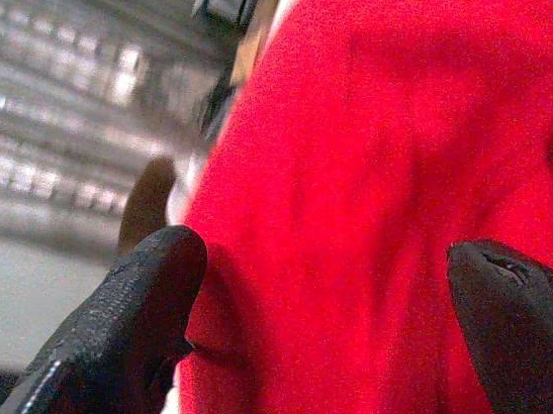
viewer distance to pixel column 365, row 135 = 11.8 centimetres
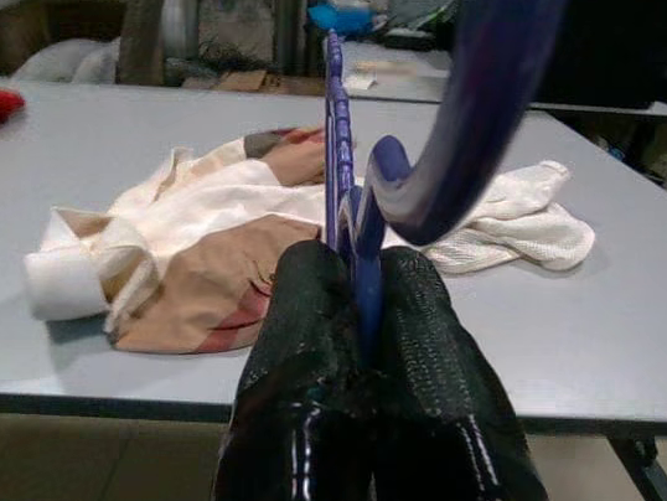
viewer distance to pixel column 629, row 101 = 92.1 centimetres
